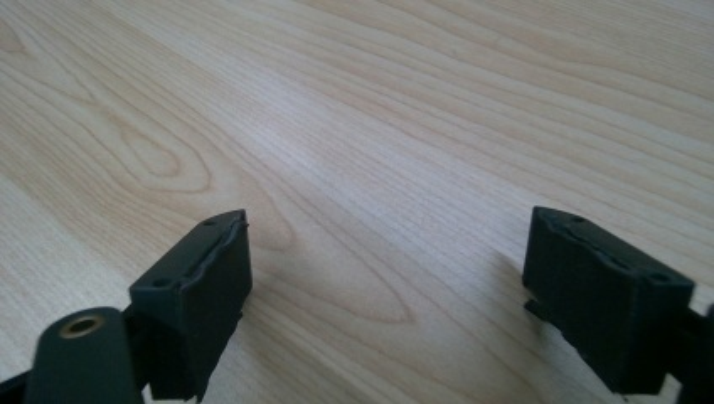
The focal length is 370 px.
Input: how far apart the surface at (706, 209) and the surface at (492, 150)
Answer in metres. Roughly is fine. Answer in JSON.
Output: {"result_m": 0.07}
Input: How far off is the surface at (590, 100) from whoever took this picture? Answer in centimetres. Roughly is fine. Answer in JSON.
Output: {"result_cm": 14}
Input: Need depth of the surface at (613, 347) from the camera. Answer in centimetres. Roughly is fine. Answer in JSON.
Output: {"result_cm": 6}
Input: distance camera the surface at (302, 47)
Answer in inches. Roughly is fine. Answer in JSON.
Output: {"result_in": 6}
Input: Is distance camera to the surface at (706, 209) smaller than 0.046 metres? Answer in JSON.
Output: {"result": false}
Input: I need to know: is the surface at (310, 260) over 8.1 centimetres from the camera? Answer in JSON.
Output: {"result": true}
